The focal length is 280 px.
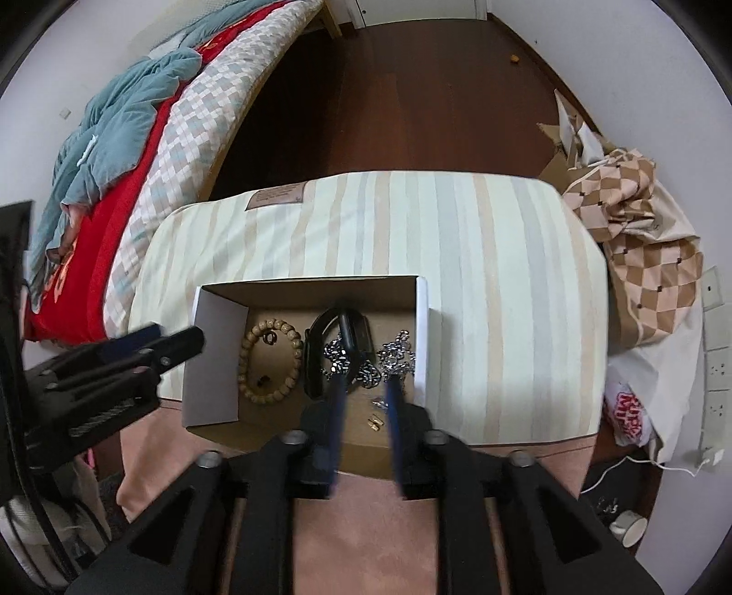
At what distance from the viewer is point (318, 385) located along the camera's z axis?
22.8 cm

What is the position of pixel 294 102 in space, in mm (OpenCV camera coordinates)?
(-335, -1014, 1068)

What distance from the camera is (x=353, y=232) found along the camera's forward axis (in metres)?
0.26

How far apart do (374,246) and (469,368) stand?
0.445 feet

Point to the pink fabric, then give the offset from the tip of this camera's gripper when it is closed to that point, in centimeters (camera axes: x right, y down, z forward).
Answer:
(357, 526), offset (-0.7, 15.4, 6.8)

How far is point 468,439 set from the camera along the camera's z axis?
0.20 meters

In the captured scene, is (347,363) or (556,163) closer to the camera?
(347,363)

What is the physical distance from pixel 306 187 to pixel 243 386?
22.1cm

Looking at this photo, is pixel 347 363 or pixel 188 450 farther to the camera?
pixel 188 450

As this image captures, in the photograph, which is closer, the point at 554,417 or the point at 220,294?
the point at 554,417

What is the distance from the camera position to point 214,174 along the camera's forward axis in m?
0.48

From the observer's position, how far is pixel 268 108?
1108mm

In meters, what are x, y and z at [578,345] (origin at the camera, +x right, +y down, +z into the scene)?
(0.180, 0.029, 0.186)

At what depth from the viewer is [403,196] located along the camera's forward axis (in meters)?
0.26

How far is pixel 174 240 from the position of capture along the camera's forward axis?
13.29 inches

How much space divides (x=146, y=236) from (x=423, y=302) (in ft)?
1.55

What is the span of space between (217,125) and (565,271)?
64.8cm

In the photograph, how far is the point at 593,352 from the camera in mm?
180
